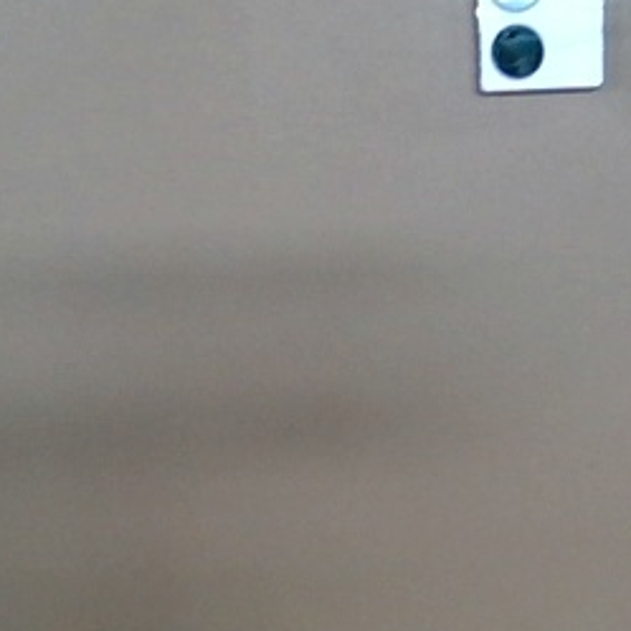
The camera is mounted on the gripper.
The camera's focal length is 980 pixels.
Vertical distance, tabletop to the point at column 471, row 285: 0.0 cm.
